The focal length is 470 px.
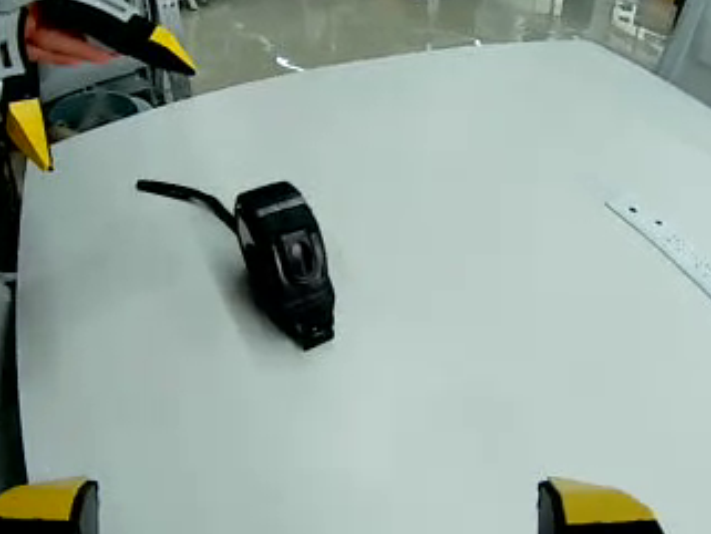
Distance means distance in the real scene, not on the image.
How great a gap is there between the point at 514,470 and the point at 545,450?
27 millimetres

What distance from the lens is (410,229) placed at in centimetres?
41.0

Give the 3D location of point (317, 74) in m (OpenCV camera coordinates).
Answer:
(-0.051, -0.286, 0.657)

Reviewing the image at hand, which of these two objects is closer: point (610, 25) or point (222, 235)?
point (222, 235)

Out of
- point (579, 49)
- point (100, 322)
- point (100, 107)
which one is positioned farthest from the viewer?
point (100, 107)

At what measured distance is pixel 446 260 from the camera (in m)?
0.384

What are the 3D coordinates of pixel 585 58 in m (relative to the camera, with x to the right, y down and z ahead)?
(0.484, -0.421, 0.818)

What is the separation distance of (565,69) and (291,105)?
1.717ft

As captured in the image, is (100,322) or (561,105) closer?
(100,322)

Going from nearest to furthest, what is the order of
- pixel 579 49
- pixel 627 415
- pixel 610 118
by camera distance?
pixel 627 415, pixel 610 118, pixel 579 49

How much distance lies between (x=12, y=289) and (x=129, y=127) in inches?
10.73

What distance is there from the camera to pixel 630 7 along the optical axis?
431.8 cm

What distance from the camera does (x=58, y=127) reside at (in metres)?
1.040

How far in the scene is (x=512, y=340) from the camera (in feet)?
1.077

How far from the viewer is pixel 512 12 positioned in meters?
3.939

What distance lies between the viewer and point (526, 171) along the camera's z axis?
1.599 ft

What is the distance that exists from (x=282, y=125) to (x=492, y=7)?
14.609 feet

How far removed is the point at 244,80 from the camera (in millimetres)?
2631

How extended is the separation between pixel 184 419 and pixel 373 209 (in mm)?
249

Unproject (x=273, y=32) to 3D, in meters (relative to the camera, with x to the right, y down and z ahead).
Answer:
(-0.601, -1.837, 3.309)

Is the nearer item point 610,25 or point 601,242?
point 601,242

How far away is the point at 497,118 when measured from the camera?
1.882 ft

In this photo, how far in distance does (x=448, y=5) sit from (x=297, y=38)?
5.779 ft
